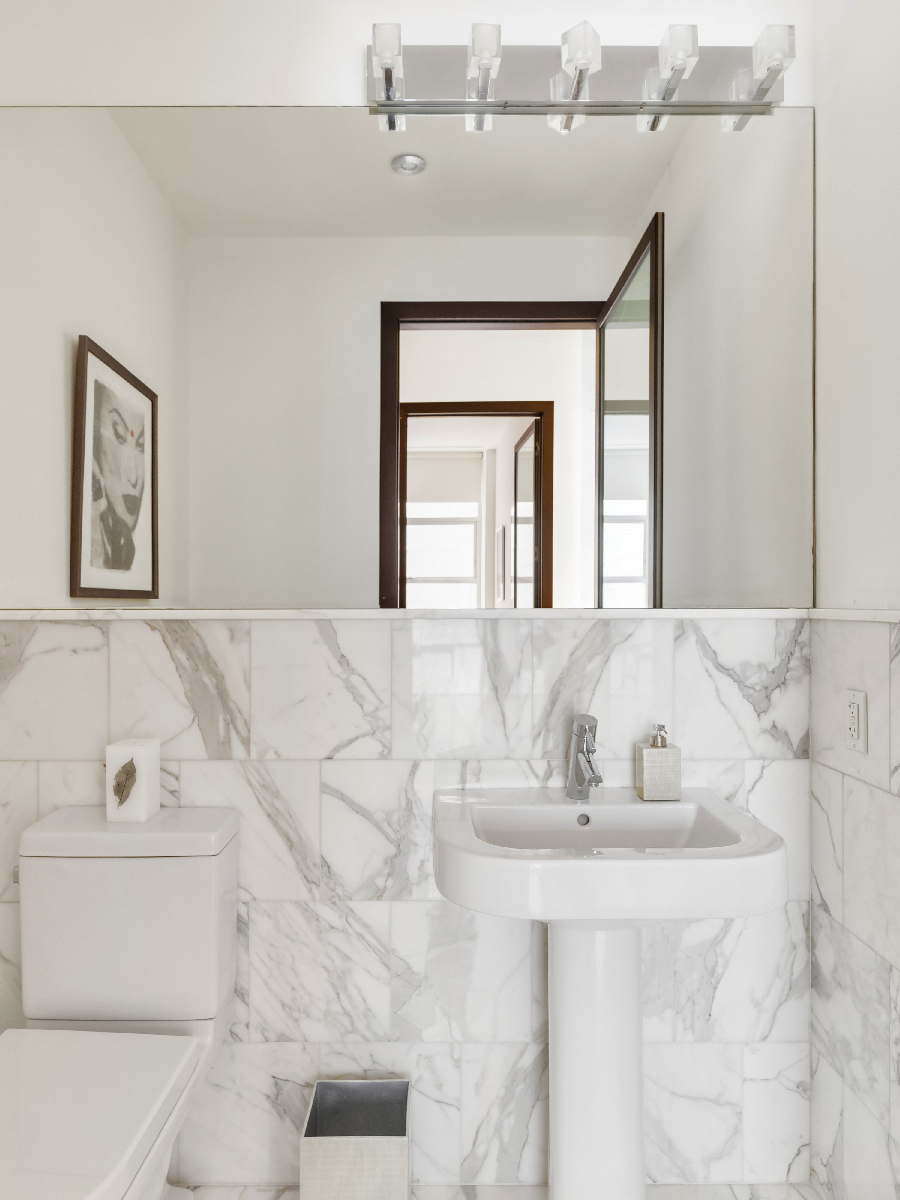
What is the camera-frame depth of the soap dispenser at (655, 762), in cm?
144.7
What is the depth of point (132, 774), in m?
1.394
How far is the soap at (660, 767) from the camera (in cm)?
144.7
